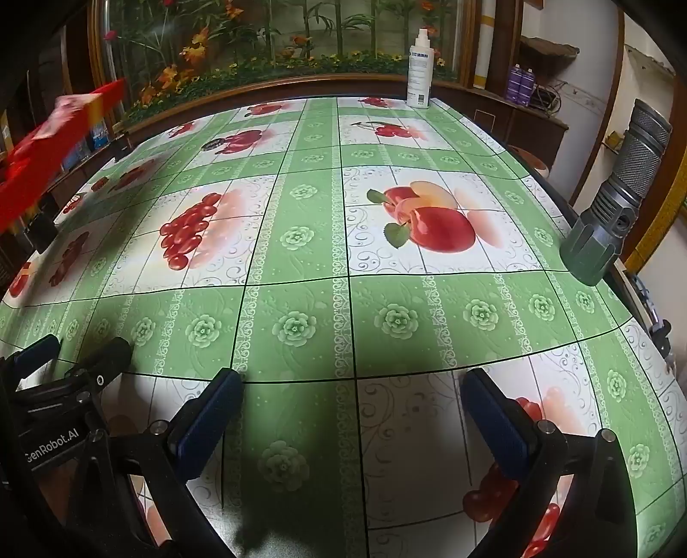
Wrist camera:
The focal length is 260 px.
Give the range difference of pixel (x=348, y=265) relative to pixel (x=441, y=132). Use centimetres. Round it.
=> -16
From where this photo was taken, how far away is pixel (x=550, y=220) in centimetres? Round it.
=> 19
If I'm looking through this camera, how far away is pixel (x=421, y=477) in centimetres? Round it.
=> 9
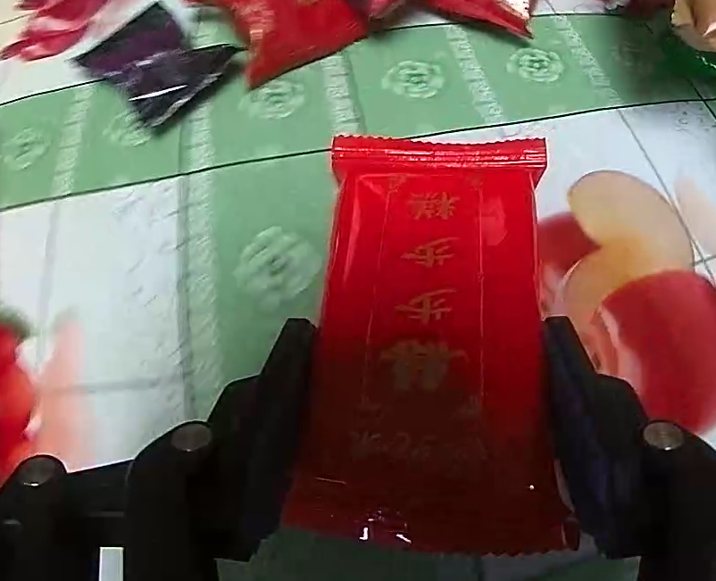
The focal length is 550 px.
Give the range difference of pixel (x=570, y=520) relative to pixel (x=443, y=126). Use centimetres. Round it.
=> -9
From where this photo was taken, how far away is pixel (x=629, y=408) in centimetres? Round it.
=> 8
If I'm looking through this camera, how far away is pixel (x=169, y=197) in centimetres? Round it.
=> 17
